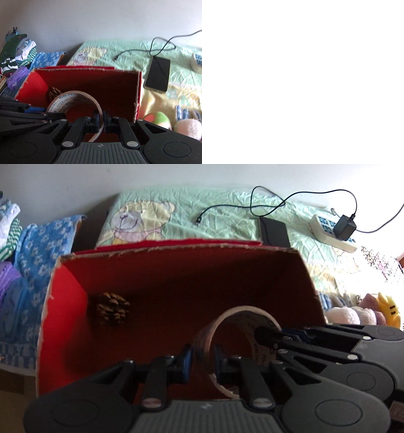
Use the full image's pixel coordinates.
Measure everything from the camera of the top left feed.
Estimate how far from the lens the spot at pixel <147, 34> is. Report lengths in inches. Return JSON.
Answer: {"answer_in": 18.3}
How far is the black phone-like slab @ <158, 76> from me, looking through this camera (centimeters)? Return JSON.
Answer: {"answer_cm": 32.0}
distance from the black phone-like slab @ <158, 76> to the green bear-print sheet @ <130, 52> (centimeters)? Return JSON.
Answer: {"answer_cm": 17.3}
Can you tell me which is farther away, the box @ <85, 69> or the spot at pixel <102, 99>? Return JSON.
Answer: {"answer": "spot at pixel <102, 99>"}
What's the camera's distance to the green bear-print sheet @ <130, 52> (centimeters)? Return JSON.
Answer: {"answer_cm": 44.4}
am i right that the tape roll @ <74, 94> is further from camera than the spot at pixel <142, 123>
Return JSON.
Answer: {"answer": true}
